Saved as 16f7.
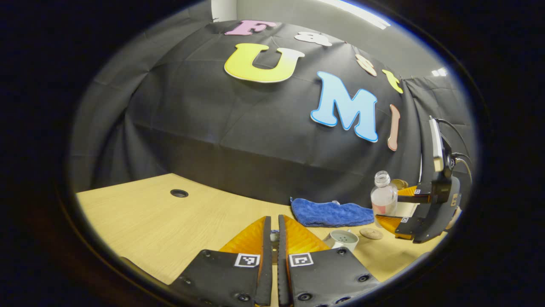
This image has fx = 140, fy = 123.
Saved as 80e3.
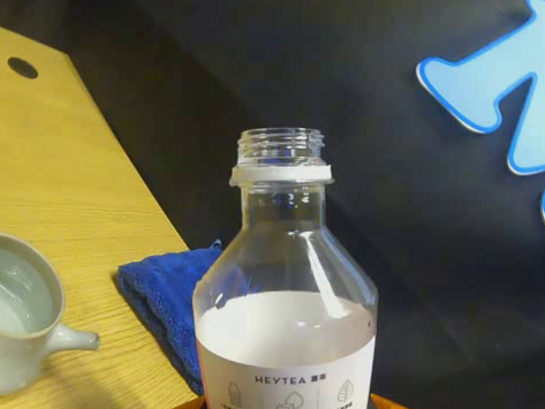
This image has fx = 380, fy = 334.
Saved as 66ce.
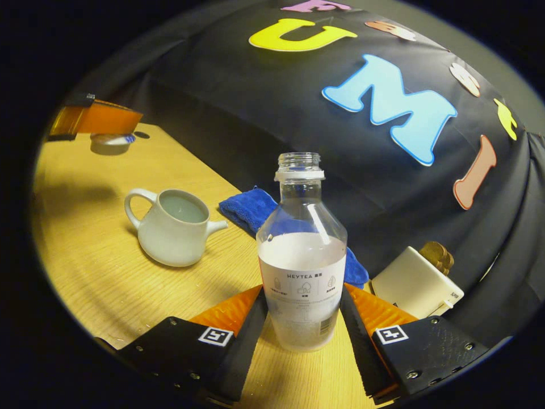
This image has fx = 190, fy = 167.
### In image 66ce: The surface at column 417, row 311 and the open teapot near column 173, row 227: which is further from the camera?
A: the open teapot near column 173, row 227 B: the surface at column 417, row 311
B

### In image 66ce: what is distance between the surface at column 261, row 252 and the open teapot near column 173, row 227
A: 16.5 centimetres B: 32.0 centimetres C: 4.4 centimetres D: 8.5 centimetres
D

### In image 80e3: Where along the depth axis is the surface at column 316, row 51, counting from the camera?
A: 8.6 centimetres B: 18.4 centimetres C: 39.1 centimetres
C

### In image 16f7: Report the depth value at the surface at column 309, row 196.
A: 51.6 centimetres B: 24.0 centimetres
A

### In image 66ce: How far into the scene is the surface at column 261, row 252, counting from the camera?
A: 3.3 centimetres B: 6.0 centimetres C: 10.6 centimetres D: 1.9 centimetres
C

